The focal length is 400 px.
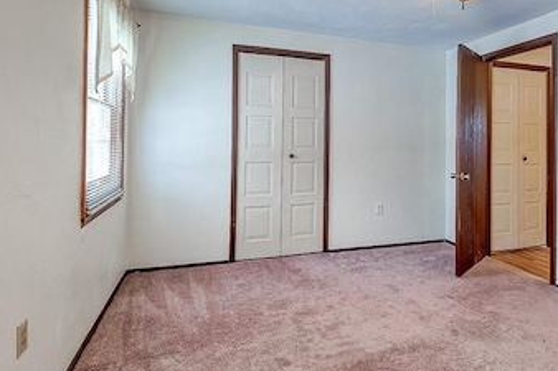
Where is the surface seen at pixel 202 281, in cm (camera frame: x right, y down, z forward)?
(-57, 74, 346)

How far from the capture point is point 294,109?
3.92 metres

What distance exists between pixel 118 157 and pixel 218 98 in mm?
1011

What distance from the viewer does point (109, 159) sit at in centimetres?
304

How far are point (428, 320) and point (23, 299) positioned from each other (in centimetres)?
213

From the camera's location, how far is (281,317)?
2.72 meters

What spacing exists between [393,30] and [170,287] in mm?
2963

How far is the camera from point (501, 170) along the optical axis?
3.94 m

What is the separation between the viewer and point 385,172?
13.9ft

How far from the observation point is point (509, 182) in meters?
3.99

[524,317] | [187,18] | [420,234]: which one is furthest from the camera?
[420,234]

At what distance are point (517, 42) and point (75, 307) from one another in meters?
3.76

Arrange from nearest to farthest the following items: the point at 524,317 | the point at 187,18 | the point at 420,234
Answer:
the point at 524,317
the point at 187,18
the point at 420,234

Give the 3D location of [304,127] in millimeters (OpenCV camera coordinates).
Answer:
(293, -604, 3967)

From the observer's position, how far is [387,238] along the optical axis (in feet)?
14.2

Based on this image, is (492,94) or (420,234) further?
(420,234)

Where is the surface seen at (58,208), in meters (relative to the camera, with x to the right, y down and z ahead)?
(-0.94, 0.08, 1.96)

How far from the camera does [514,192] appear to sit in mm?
4020

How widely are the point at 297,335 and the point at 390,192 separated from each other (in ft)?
7.47

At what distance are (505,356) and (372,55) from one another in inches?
120

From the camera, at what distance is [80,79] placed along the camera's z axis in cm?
214

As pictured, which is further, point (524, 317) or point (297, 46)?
point (297, 46)

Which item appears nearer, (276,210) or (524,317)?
(524,317)
